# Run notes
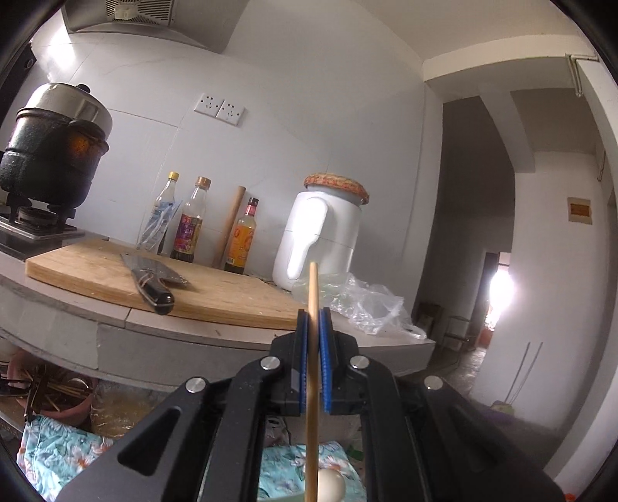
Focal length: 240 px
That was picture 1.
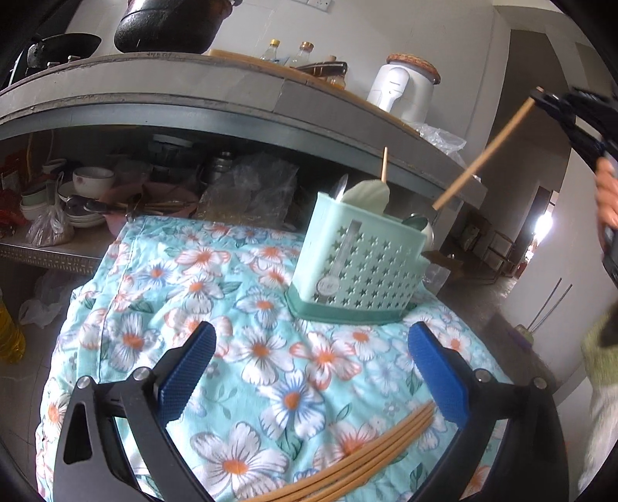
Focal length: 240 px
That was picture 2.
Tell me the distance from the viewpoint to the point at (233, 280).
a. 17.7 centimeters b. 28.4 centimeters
b. 28.4 centimeters
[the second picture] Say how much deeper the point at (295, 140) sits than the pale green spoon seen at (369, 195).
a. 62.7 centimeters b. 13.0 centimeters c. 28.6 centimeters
b. 13.0 centimeters
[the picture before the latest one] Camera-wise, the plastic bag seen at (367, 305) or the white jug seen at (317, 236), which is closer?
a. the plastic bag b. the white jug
a. the plastic bag
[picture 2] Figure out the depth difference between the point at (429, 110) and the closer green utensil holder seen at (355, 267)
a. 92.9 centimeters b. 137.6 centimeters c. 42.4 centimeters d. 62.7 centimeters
d. 62.7 centimeters
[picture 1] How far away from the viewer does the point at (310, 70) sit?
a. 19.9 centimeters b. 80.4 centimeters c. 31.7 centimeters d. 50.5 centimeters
b. 80.4 centimeters
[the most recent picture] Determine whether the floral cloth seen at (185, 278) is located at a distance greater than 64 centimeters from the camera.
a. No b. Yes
a. No
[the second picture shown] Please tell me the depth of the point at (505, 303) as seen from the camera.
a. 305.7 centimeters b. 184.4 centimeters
b. 184.4 centimeters
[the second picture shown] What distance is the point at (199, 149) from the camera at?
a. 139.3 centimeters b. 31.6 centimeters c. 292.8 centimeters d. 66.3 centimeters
d. 66.3 centimeters
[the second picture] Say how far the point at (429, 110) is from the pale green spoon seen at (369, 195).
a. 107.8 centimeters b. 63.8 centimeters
a. 107.8 centimeters
